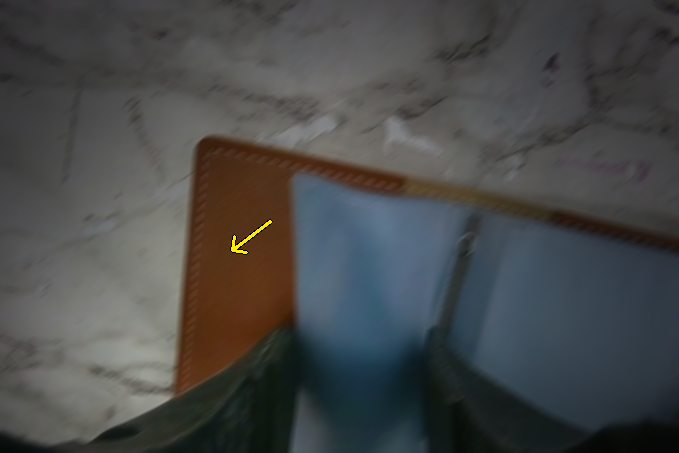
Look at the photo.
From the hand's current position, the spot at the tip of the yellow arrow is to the left.
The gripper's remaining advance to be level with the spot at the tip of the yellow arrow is 2.1 centimetres.
